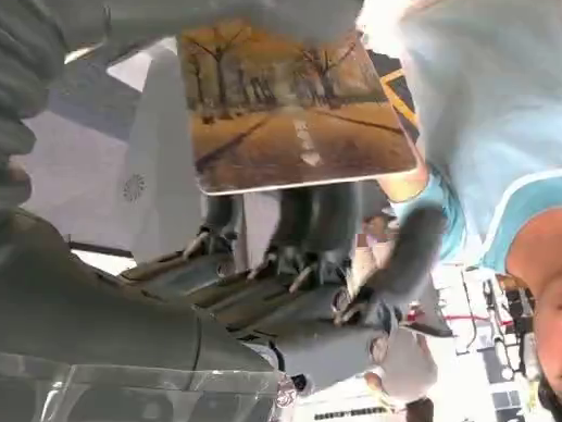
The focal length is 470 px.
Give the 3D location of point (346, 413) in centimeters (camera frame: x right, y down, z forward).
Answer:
(88.8, 273.8, 631.6)

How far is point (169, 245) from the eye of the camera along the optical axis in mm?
1430

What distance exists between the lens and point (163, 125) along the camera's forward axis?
1.555 meters

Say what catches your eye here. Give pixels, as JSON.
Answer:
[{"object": "person", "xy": [537, 102]}, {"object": "card", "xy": [289, 111]}]

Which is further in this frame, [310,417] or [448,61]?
[310,417]

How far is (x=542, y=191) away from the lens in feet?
2.098

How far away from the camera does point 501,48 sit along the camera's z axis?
0.714 meters

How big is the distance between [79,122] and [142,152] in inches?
25.28

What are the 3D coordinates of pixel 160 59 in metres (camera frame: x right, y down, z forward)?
(-0.405, -0.519, 1.665)

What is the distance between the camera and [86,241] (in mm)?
3184

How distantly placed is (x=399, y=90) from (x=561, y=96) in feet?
4.765

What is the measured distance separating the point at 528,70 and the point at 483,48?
9.0 cm

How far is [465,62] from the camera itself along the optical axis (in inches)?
29.45

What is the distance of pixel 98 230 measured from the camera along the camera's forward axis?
3041mm

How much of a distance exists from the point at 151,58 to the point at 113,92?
29.1 centimetres

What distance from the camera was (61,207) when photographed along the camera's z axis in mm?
2716
